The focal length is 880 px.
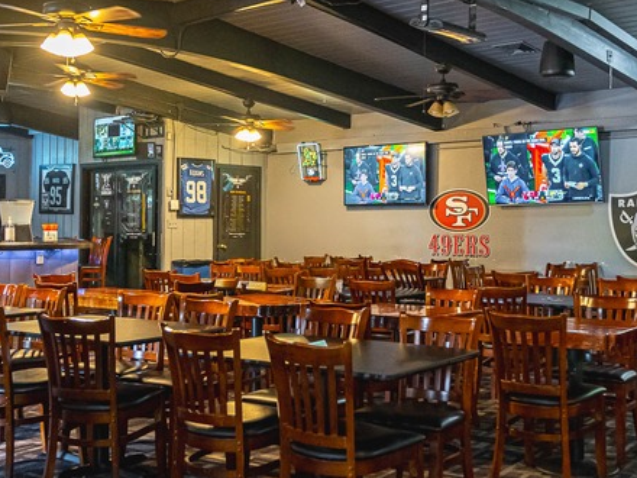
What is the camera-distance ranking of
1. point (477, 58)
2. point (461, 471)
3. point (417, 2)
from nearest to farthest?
point (461, 471) → point (417, 2) → point (477, 58)

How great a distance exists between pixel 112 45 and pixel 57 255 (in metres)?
2.77

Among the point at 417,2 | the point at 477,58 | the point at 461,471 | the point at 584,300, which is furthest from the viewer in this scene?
the point at 477,58

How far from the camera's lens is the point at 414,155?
12695 millimetres

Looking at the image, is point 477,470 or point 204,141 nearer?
point 477,470

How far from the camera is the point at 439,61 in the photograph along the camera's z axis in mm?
9284

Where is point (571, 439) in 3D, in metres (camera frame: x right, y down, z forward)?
(1.43, 1.13, 5.04)

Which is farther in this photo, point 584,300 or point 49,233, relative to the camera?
point 49,233

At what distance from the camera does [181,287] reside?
767 centimetres

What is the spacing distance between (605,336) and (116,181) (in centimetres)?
1081

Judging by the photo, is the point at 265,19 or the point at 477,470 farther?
the point at 265,19

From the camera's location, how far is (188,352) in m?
4.28

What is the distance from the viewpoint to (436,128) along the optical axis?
40.8 ft

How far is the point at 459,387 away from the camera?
4592 millimetres

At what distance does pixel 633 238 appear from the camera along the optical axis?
35.8 ft

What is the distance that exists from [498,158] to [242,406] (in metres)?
8.29

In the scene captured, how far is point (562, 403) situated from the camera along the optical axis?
4.67m

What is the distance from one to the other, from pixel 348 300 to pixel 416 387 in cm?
436

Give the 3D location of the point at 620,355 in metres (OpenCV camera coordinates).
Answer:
(2.09, 0.80, 6.14)

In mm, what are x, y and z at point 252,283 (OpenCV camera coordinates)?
(-676, 451, 9069)

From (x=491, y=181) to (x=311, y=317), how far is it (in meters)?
7.22

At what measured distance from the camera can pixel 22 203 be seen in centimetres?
1087

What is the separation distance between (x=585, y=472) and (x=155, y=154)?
9.80m
